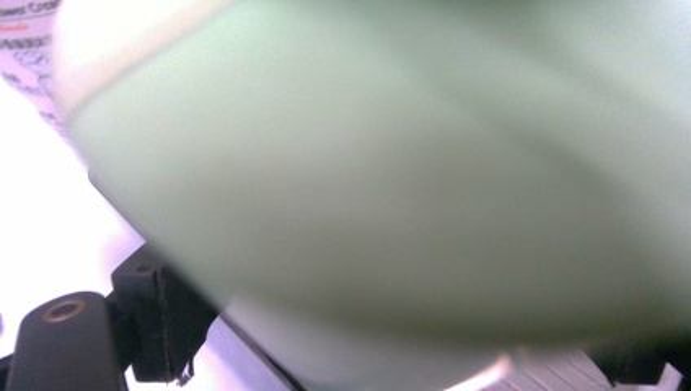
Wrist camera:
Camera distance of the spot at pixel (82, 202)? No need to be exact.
24 cm
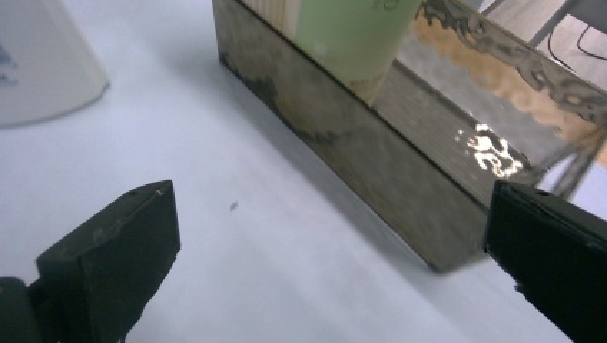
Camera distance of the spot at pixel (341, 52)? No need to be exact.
18 cm
